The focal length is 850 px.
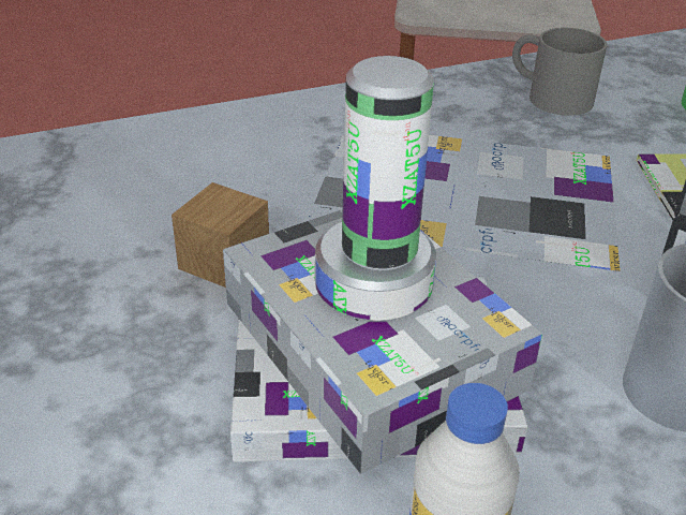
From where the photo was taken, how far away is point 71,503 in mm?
565

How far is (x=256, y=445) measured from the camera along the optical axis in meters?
0.58

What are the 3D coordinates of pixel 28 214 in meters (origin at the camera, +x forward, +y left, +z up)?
(0.828, 0.307, 0.042)

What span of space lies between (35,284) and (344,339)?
323mm

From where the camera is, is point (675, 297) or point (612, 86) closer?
point (675, 297)

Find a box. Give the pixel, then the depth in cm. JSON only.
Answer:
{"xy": [375, 362], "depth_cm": 55.3}

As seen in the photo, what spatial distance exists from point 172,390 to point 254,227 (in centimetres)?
16.7

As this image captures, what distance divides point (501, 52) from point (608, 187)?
202.4 cm

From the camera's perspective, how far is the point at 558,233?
822mm

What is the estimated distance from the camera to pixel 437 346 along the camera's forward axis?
0.57 meters

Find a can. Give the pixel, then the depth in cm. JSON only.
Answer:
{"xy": [385, 160], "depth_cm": 51.6}

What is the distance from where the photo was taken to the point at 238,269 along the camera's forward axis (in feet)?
2.07

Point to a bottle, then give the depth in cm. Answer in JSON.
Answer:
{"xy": [467, 458], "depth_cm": 43.3}

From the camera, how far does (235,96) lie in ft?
8.25

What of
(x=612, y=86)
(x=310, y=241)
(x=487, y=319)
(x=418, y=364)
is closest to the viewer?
(x=418, y=364)

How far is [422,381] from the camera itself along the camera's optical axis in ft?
1.77

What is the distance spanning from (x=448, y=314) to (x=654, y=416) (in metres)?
0.18

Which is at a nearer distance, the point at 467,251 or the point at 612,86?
the point at 467,251

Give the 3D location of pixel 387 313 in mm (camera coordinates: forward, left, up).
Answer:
(575, -30, -38)

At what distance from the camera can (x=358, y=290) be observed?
56.4cm
